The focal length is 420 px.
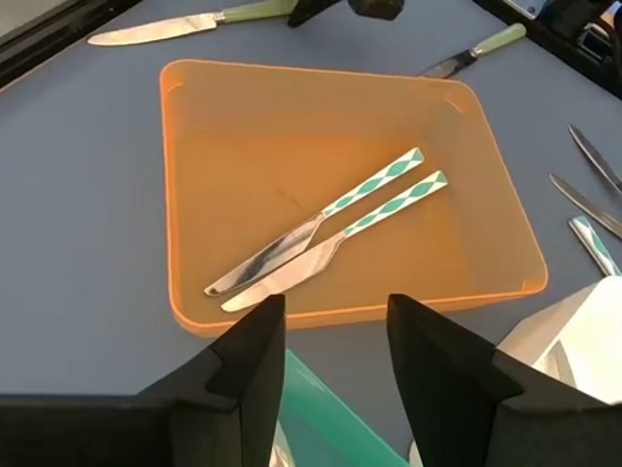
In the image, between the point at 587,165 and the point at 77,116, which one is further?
the point at 587,165

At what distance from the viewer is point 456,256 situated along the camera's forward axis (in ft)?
1.187

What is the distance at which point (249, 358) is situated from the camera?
69 millimetres

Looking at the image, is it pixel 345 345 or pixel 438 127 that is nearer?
pixel 345 345

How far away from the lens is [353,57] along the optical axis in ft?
1.423

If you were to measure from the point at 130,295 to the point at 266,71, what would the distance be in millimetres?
183

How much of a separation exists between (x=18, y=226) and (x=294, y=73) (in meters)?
0.220

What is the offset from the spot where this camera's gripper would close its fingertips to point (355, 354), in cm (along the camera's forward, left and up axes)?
(19.3, -2.6, -6.7)

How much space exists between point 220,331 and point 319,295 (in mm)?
92

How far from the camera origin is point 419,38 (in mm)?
477

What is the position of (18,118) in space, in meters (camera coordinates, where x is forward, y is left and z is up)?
(0.306, 0.220, 0.086)

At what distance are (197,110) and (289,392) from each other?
21.4cm

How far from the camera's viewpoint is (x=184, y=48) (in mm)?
378

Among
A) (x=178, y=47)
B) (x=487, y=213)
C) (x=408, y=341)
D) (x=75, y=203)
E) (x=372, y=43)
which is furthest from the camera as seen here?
(x=372, y=43)

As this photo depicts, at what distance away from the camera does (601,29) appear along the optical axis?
0.530m

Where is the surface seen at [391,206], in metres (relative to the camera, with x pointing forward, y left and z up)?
(0.356, -0.068, 0.022)

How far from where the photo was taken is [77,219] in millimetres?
287

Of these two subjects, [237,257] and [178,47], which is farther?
[178,47]

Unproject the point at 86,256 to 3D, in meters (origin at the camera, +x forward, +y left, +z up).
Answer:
(0.279, 0.153, -0.015)

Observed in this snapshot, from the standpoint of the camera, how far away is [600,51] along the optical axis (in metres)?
0.535

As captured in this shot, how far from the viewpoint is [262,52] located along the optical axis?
1.321 feet

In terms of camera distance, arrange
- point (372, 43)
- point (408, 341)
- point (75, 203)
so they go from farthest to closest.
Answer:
1. point (372, 43)
2. point (75, 203)
3. point (408, 341)

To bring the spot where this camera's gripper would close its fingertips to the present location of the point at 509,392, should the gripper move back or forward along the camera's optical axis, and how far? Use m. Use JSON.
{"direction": "back", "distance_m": 0.049}

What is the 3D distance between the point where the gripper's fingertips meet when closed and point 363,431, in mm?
144

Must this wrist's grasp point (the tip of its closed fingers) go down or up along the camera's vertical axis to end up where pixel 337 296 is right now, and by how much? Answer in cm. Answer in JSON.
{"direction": "down", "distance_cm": 2.7}

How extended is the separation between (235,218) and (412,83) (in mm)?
182

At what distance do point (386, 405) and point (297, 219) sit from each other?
15.2 centimetres
